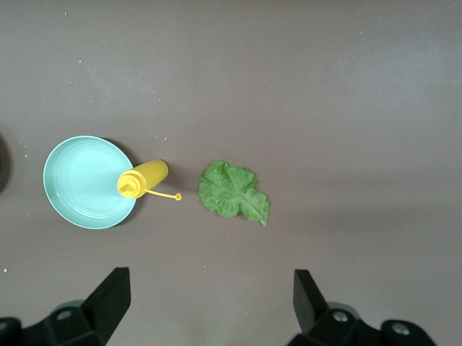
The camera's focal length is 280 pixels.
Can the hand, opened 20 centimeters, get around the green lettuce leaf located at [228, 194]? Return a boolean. True
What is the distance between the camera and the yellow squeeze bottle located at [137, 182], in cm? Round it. Looks like 44 centimeters.
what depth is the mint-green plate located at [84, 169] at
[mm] Roughly 586 millimeters.
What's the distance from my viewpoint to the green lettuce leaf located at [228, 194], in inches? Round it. Roughly 23 inches.
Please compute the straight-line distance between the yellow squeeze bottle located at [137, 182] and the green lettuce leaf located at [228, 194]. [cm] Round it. It comes to 20 centimeters.
